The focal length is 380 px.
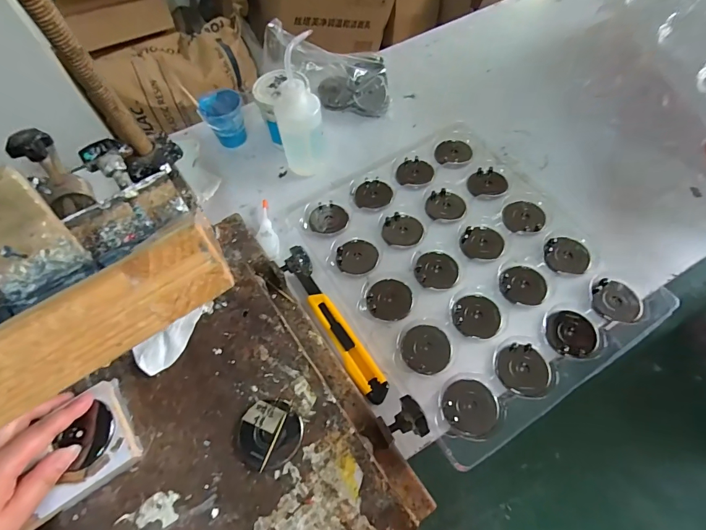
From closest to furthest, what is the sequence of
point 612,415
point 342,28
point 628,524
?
point 628,524
point 612,415
point 342,28

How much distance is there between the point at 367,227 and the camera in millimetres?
522

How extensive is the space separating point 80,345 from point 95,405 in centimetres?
28.3

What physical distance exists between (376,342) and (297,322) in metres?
0.094

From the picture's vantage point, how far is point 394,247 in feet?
1.662

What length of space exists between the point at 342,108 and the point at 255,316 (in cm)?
42.3

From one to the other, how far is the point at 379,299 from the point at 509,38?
60.2 cm

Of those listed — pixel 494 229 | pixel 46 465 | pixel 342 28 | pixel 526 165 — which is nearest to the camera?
pixel 46 465

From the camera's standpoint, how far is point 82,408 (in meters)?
0.325

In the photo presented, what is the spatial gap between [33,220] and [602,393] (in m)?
1.223

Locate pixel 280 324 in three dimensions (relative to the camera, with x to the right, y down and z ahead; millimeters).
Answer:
(-73, 60, 386)

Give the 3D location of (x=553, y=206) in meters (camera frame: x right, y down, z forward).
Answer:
(0.272, -0.079, 0.515)

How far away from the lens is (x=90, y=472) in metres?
0.310

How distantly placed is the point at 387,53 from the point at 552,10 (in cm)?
34.3

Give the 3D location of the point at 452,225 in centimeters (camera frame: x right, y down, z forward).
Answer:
(13.4, -5.4, 51.1)

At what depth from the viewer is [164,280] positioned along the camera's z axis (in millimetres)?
123

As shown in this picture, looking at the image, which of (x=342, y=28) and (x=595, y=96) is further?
(x=342, y=28)

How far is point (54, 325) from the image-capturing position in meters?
0.113

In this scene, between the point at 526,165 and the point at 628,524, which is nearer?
the point at 526,165

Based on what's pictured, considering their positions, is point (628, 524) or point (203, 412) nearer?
point (203, 412)

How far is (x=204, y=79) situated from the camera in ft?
4.605

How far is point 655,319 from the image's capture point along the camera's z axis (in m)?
0.428

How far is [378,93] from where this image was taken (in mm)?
618
